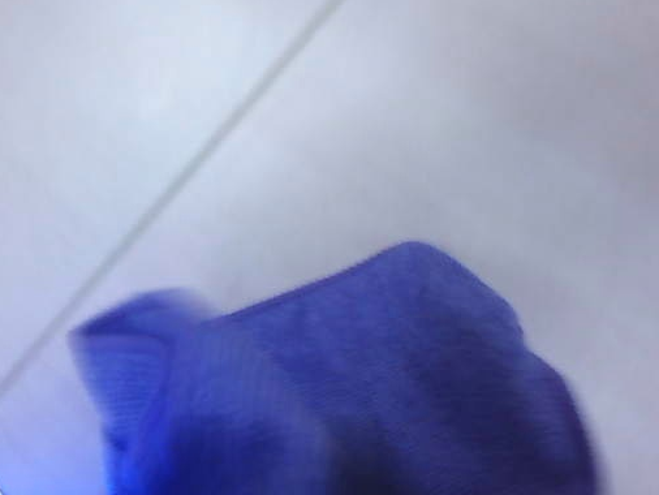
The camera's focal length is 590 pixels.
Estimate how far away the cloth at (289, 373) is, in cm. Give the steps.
Physical span ~ 20.3 cm
Opposite edges: (81, 373), (556, 373)
Apparent span = 556 - 81 = 475 px
Distance = focal length * physical span / apparent span = 590 * 20.3 / 475 = 25.2 cm
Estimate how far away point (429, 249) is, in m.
0.260
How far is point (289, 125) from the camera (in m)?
0.289
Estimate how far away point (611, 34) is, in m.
0.282
